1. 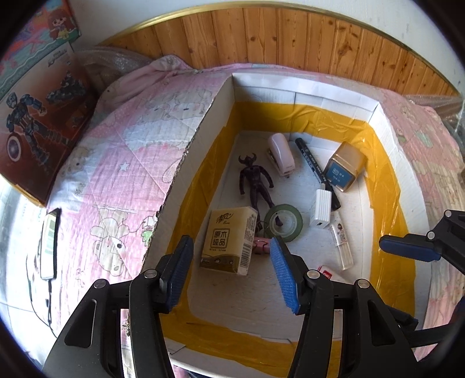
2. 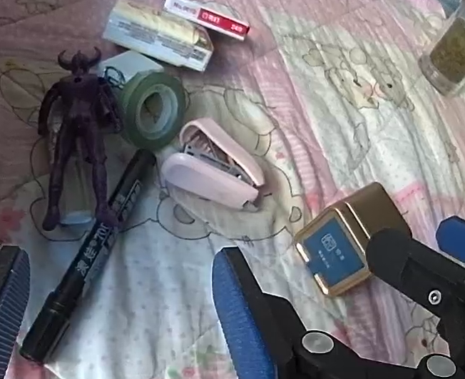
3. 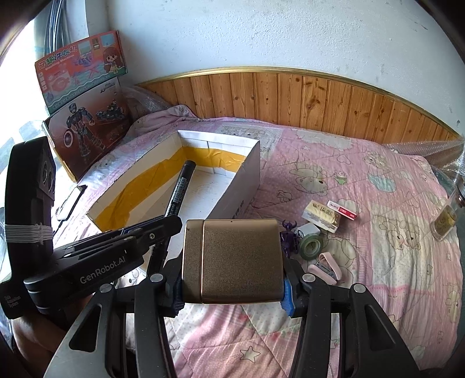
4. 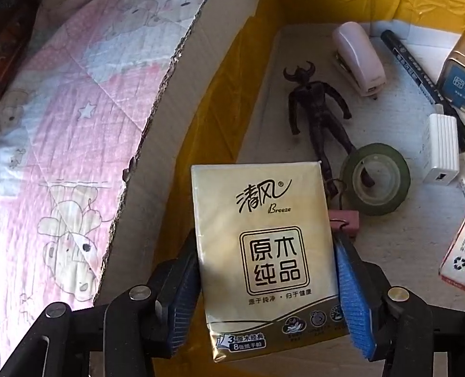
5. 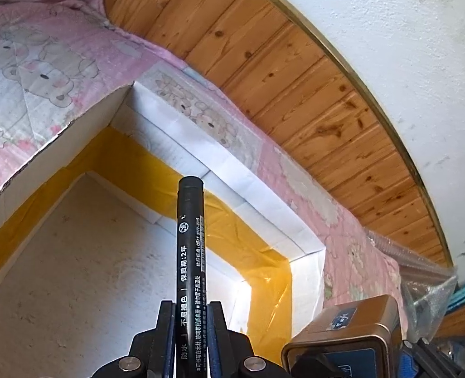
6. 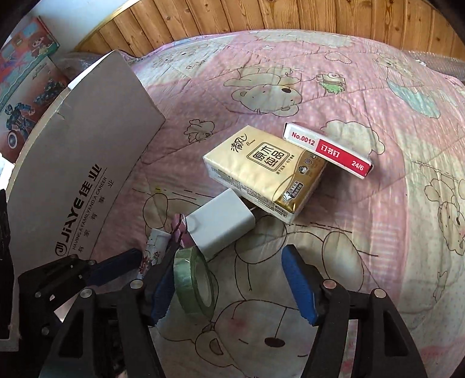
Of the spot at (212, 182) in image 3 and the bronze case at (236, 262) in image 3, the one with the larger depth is the spot at (212, 182) in image 3.
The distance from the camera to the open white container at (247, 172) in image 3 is 30 centimetres.
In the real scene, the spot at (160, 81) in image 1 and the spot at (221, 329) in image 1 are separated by 65 centimetres, point to point.
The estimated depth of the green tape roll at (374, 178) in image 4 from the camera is 18 centimetres.
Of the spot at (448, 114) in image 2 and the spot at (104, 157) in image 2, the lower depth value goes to the spot at (104, 157) in image 2.
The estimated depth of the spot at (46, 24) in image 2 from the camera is 29 centimetres.
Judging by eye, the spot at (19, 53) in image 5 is 27 centimetres from the camera.
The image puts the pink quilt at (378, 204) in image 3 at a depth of 33 centimetres.
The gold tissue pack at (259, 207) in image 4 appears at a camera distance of 11 centimetres.
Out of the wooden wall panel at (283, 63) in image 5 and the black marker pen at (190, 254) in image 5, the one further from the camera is the wooden wall panel.
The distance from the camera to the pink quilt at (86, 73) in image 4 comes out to 35 centimetres.
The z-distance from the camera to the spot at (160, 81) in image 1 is 47 centimetres.
